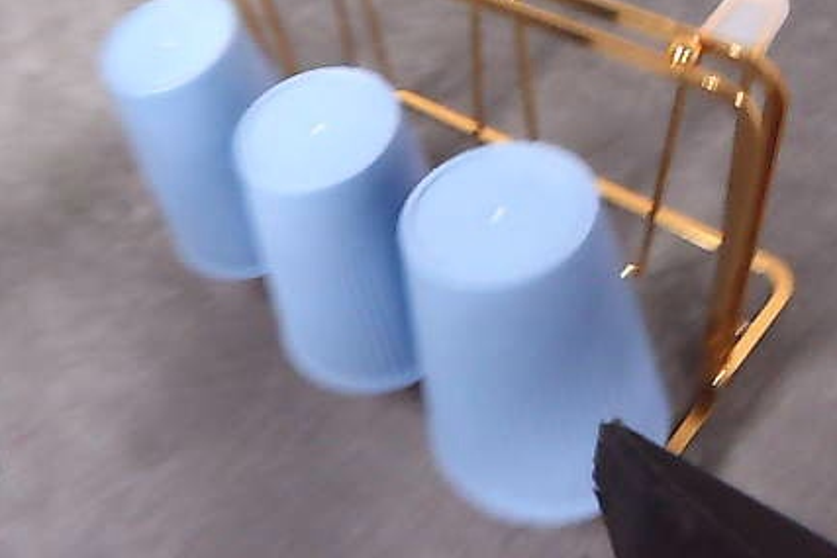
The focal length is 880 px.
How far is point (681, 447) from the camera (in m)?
0.340
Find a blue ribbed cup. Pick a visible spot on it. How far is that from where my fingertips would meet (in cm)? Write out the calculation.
Where the fingertips would meet: at (301, 456), depth ≈ 12.3 cm
Blue ribbed cup: at (328, 157), depth ≈ 28.1 cm
Forward = object depth - fingertip depth = 28.1 - 12.3 = 15.8 cm
Right of the fingertips ≈ 1.0 cm
Down from the fingertips ≈ -5.7 cm
Distance = √(forward² + right² + down²) = √(15.8² + 1.0² + (-5.7)²) = 16.8 cm
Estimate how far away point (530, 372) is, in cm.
25.8
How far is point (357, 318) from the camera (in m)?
0.314
